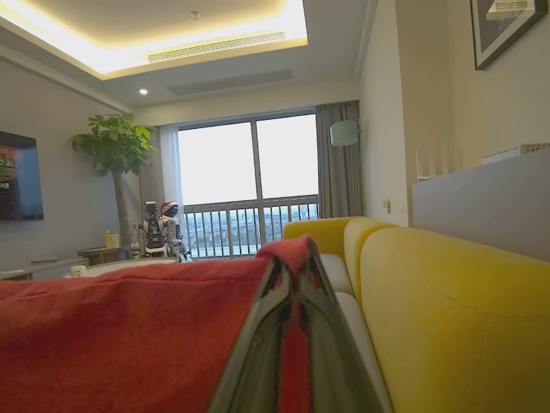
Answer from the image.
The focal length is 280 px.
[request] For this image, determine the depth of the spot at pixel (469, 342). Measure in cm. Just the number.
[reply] 34.3
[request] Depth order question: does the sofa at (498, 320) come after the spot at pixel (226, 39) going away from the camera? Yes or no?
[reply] No
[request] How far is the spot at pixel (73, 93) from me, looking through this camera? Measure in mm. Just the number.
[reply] 3185
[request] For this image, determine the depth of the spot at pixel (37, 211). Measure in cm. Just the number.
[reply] 251.4
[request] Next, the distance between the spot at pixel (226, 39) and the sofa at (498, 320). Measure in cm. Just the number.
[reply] 329.5
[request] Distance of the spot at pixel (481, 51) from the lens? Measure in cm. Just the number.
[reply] 113.2
